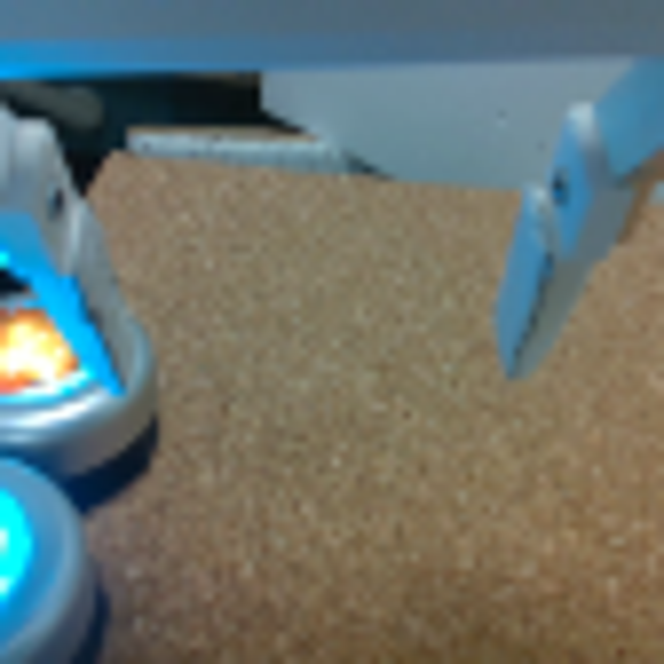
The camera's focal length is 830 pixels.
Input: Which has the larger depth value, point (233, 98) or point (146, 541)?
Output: point (233, 98)
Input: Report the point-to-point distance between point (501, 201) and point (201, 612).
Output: about 0.271 m
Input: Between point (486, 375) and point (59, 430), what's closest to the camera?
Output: point (59, 430)
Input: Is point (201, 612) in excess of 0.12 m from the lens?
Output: yes
